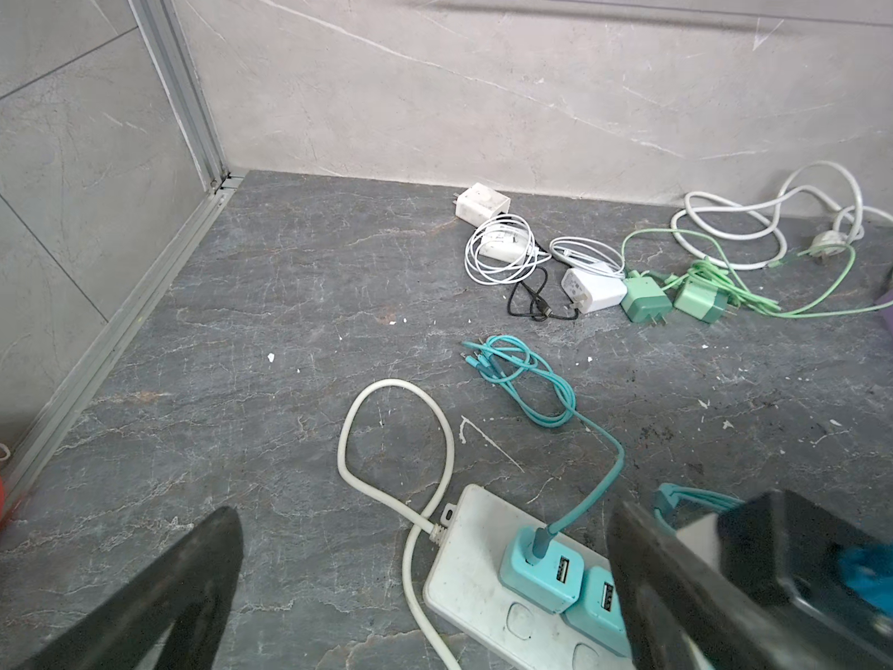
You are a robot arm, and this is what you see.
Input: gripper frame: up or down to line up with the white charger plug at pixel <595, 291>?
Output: down
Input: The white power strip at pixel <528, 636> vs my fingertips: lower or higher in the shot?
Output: lower
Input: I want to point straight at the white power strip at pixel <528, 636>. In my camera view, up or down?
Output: down
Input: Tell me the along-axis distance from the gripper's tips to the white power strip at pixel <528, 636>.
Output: 6.1 cm
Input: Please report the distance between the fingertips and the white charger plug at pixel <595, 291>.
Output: 38.5 cm
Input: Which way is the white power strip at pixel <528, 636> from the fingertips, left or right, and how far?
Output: right 6.4 cm
